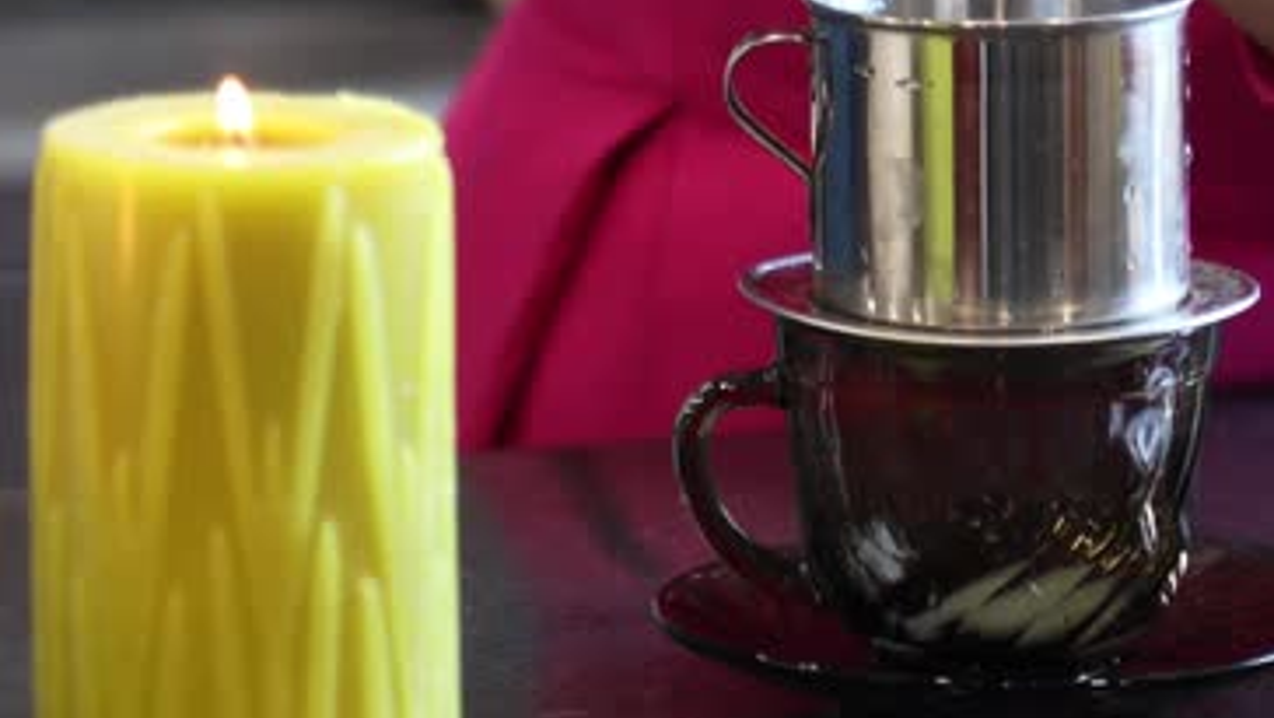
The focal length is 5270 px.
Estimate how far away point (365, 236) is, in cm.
90.7
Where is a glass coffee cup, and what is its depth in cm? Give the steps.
Position in the image: (978, 478)
Endpoints: (677, 464), (1188, 478)
Size in the image = √((1188 − 677)² + (478 − 464)²) = 511 px
Physical size ≈ 10.0 cm
Distance = focal length × physical size / size in the image = 5270 × 10.0 / 511 = 103.1 cm
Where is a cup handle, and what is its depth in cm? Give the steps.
Position in the image: (708, 492)
Endpoints: (708, 383), (761, 586)
Size in the image = √((761 − 708)² + (586 − 383)²) = 210 px
Physical size ≈ 4.2 cm
Distance = focal length × physical size / size in the image = 5270 × 4.2 / 210 = 105.4 cm
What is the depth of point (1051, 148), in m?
1.009
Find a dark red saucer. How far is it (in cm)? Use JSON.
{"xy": [1149, 670], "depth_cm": 103.2}
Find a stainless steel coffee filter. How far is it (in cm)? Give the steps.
Position in the image: (995, 141)
Endpoints: (726, 92), (1184, 173)
Size in the image = √((1184 − 726)² + (173 − 92)²) = 465 px
Physical size ≈ 9.0 cm
Distance = focal length × physical size / size in the image = 5270 × 9.0 / 465 = 102.0 cm
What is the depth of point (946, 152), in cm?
101.1
